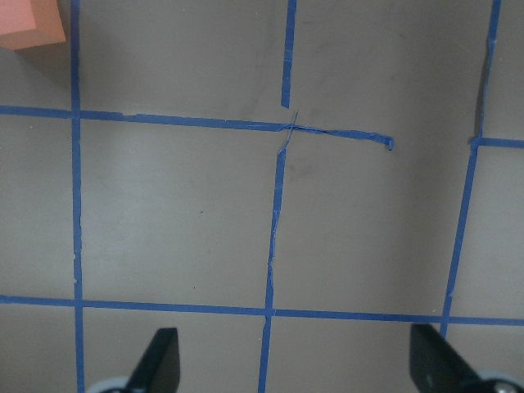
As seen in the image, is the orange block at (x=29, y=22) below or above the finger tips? above
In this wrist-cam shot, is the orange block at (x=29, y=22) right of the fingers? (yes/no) no
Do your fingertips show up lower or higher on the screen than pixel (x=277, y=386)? higher
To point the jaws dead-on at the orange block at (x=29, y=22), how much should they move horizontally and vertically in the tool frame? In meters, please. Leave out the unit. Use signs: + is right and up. -0.244, 0.207
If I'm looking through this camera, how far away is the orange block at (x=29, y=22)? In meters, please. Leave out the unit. 0.371
